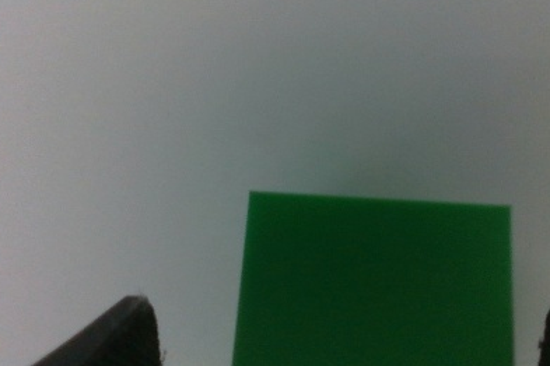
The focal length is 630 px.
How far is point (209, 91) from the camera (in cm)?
17.8
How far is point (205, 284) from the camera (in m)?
0.165
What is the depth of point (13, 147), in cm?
17.6
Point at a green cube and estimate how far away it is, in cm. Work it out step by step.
Location: (375, 337)
Endpoints: (238, 309), (511, 309)
Apparent size = 511 - 238 = 273 px
Physical size ~ 5.2 cm
Distance from the camera = focal length * physical size / apparent size = 630 * 5.2 / 273 = 12.0 cm
